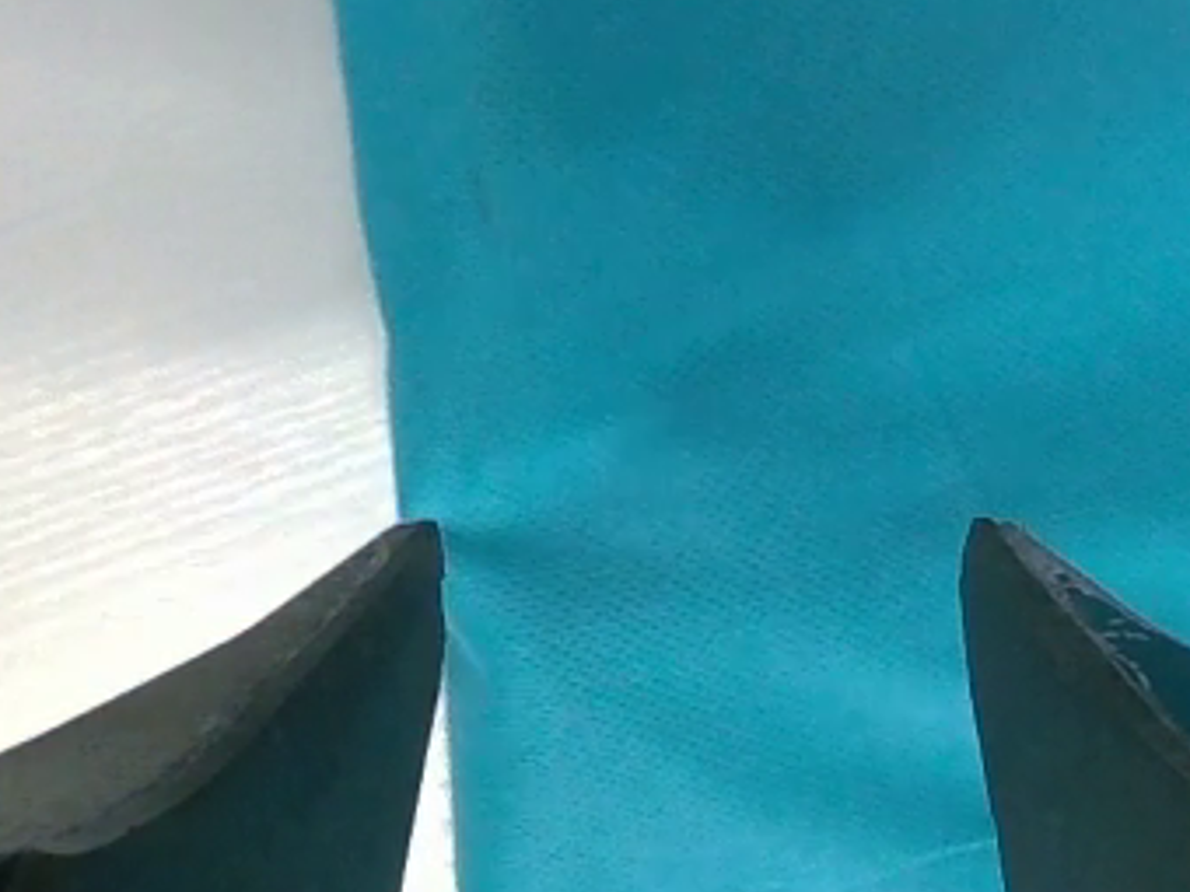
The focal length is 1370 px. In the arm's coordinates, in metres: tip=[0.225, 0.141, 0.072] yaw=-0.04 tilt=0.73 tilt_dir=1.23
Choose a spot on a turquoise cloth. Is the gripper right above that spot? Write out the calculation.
Turquoise cloth: pixel (985, 78)
Spot straight below the gripper: (610, 460)
Gap right in the picture ≈ 0.059 m
Gap up in the picture ≈ 0.054 m
Picture right, in the arm's axes = (cos(yaw), sin(yaw)) = (cos(-0.04), sin(-0.04)) = (0.999, -0.040)
Picture up, in the arm's axes = (-sin(yaw), cos(yaw)) = (0.040, 0.999)
Move = gap right × picture right + gap up × picture up = 0.059 × (0.999, -0.040) + 0.054 × (0.040, 0.999) = (0.061, 0.052) m
New position = tip + move = (0.225, 0.141) + (0.061, 0.052) = (0.286, 0.193) m
Distance to move = √(0.061² + 0.052²) = 0.080 m
Lined up (within 0.02 m)? 0.080 ≥ 0.02, so no
